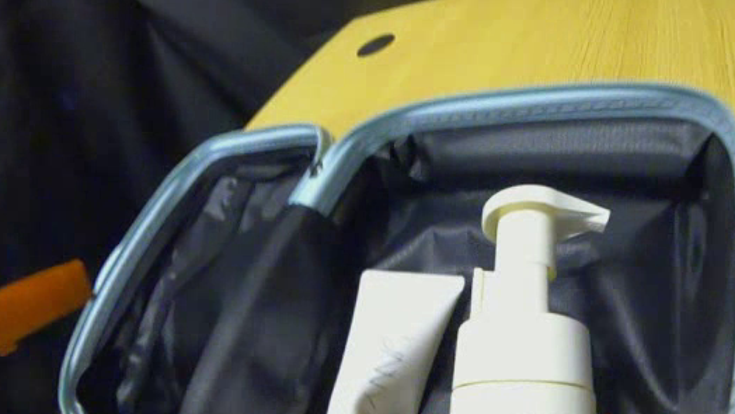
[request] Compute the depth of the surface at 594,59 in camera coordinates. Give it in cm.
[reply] 33.0cm
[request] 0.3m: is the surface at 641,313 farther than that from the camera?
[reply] no
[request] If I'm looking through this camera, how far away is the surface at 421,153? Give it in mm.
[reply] 263mm
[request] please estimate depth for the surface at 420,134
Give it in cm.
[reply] 26.0cm
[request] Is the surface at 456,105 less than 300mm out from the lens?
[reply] yes
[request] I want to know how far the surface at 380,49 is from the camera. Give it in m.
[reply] 0.557m
